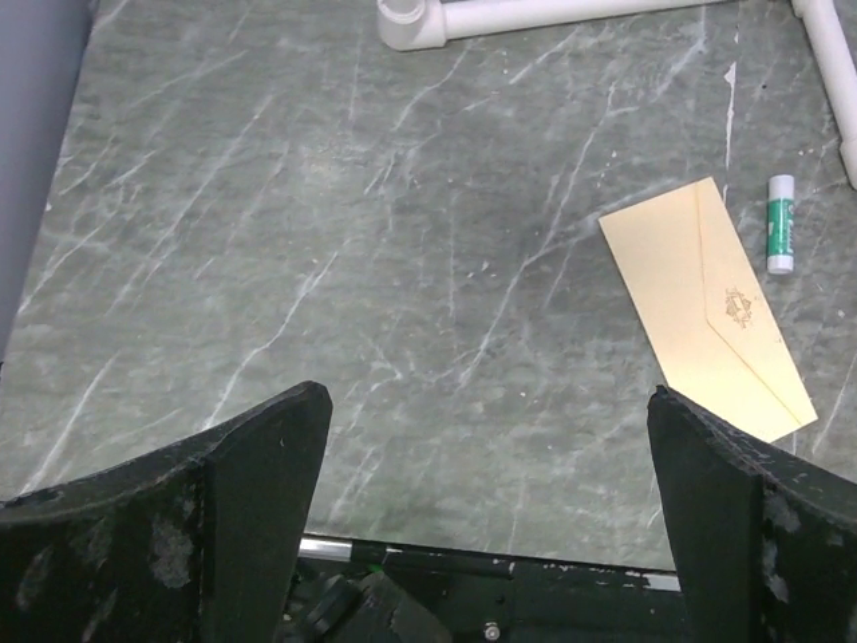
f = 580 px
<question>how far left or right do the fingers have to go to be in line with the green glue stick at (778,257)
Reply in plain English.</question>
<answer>The left/right displacement of the green glue stick at (778,257) relative to the tool tip is 223 millimetres to the right.</answer>
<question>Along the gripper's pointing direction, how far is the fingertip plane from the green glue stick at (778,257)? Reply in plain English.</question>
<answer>Counting only the direction the gripper points, the green glue stick at (778,257) is ahead of the jaw tips by 262 millimetres.</answer>
